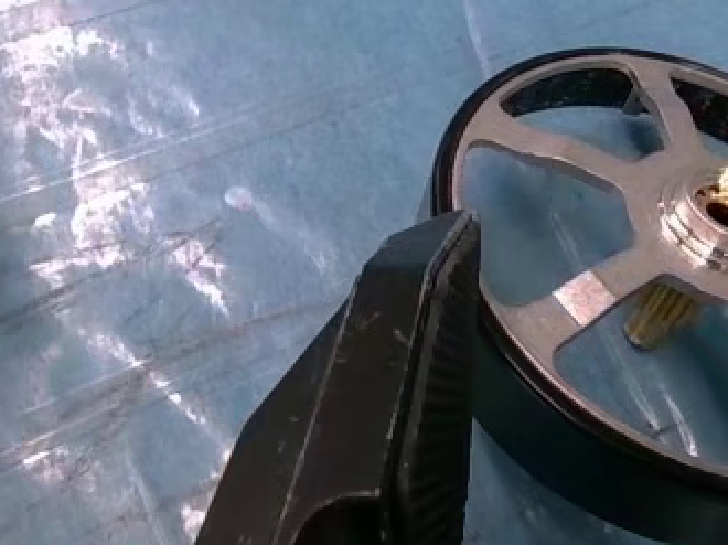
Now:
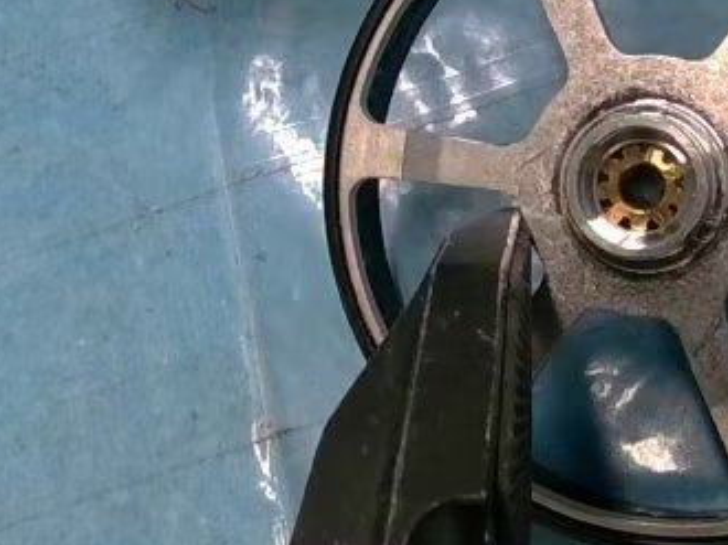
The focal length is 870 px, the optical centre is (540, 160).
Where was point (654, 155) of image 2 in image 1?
moved
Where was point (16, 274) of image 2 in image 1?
out of view
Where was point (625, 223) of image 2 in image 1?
moved
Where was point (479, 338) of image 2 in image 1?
on the gripper
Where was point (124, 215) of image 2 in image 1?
out of view
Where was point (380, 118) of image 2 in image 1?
moved
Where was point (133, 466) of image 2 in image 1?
out of view
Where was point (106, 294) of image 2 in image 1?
out of view
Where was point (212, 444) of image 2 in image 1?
out of view
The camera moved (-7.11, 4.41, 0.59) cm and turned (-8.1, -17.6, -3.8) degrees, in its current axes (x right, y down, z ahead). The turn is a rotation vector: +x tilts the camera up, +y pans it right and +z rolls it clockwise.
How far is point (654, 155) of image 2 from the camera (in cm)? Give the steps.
In image 1: it moved, so can't triangulate
Estimated depth ≈ 9.4 cm
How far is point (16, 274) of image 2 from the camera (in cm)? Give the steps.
In image 1: out of view, so can't triangulate
Estimated depth ≈ 13.4 cm
